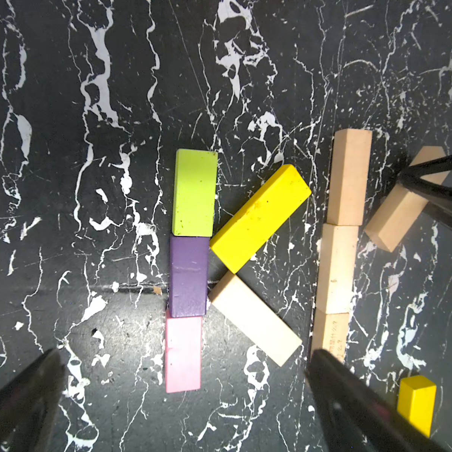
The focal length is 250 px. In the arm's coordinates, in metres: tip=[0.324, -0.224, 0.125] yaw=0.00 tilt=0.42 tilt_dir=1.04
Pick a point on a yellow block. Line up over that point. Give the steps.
Yellow block: at (278, 198)
Spot straight below the gripper: (159, 271)
Gap right in the image ≈ 0.094 m
Gap up in the image ≈ 0.056 m
Image right, in the arm's axes = (cos(yaw), sin(yaw)) = (cos(0.00), sin(0.00)) = (1.000, 0.000)
Image up, in the arm's axes = (-sin(yaw), cos(yaw)) = (0.000, 1.000)
Move = gap right × image right + gap up × image up = 0.094 × (1.000, 0.000) + 0.056 × (0.000, 1.000) = (0.094, 0.056) m
Goal = tip + move = (0.324, -0.224) + (0.094, 0.056) = (0.418, -0.168) m
Distance to move = √(0.094² + 0.056²) = 0.109 m
Lined up already (within 0.02 m)? 0.109 ≥ 0.02, so no
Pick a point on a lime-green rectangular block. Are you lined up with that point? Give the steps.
Lime-green rectangular block: at (195, 168)
Spot straight below the gripper: (159, 271)
Gap right in the image ≈ 0.026 m
Gap up in the image ≈ 0.077 m
Image right, in the arm's axes = (cos(yaw), sin(yaw)) = (cos(0.00), sin(0.00)) = (1.000, 0.000)
Image up, in the arm's axes = (-sin(yaw), cos(yaw)) = (0.000, 1.000)
Move = gap right × image right + gap up × image up = 0.026 × (1.000, 0.000) + 0.077 × (0.000, 1.000) = (0.026, 0.077) m
Goal = tip + move = (0.324, -0.224) + (0.026, 0.077) = (0.350, -0.147) m
Distance to move = √(0.026² + 0.077²) = 0.081 m
Lined up (within 0.02 m)? 0.081 ≥ 0.02, so no
